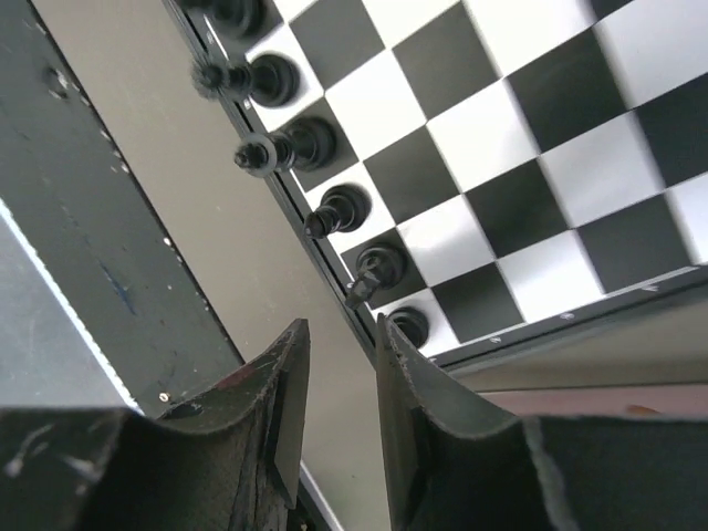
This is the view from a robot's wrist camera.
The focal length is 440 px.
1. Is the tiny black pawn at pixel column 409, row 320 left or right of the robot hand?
Right.
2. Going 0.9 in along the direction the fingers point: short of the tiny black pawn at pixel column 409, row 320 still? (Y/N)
Y.
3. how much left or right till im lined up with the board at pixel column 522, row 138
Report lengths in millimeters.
75 mm right.
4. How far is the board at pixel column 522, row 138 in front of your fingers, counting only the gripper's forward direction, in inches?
3.1 in.
